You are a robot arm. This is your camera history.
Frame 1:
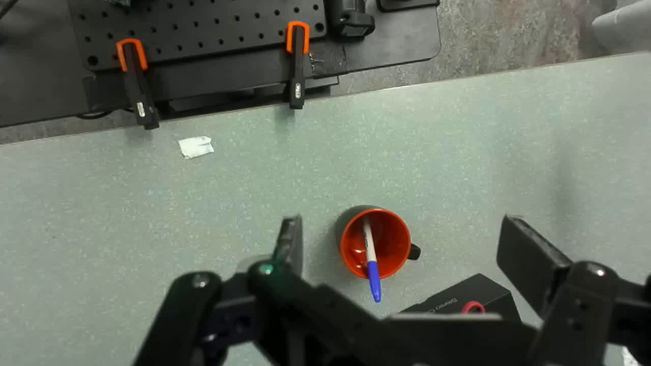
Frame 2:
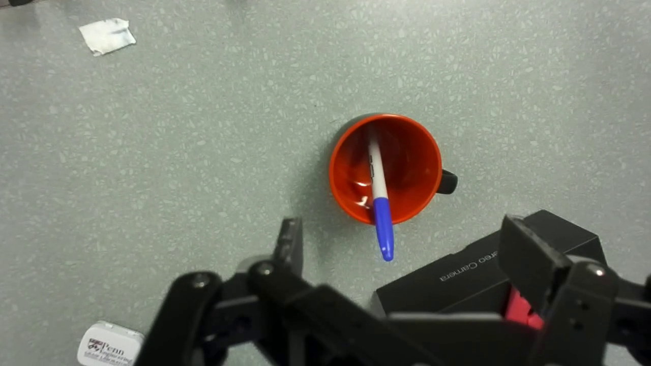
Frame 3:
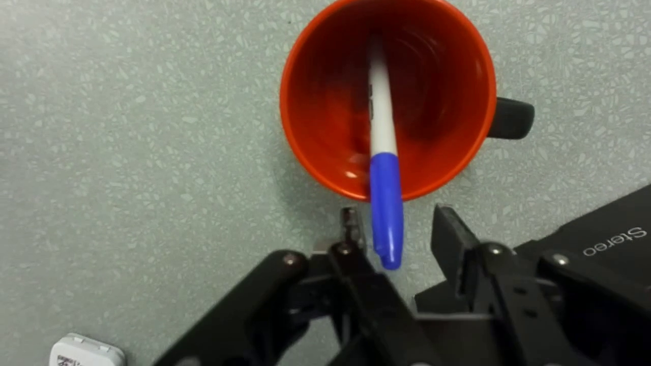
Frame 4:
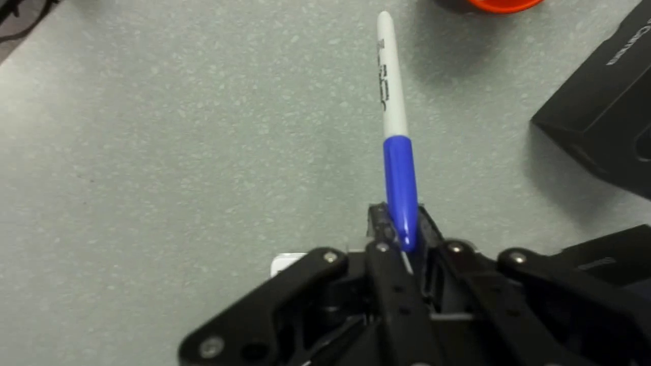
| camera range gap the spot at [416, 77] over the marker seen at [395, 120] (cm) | 18 |
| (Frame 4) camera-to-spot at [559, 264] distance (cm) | 12 |
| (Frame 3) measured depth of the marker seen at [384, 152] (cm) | 17 |
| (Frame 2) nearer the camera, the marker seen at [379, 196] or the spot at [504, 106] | marker seen at [379, 196] |
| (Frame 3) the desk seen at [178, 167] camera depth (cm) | 27 |
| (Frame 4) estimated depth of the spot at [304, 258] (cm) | 12 |
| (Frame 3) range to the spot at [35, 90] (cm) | 26 |
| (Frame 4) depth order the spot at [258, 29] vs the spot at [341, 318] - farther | spot at [258, 29] |
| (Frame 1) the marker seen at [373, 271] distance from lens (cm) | 46 |
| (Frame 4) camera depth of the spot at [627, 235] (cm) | 40 |
